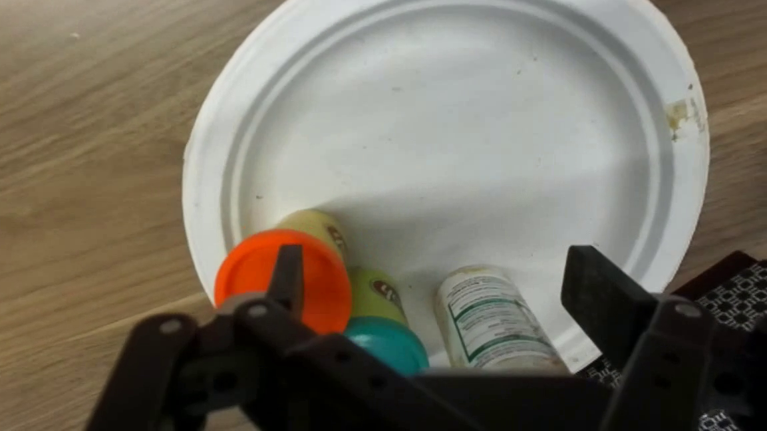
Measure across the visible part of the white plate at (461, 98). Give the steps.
Actual size ≈ 20.9 cm
Edges: (188, 141), (708, 169)
Apparent size = √((708 − 188)² + (169 − 141)²) = 521 px
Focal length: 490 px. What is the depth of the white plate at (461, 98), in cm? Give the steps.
Depth = focal length × actual size / apparent size = 490 × 20.9 / 521 = 19.7 cm
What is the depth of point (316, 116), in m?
0.205
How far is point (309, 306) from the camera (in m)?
0.174
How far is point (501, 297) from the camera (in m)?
0.212
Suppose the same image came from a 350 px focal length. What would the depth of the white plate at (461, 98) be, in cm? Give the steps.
Depth = focal length × actual size / apparent size = 350 × 20.9 / 521 = 14.0 cm
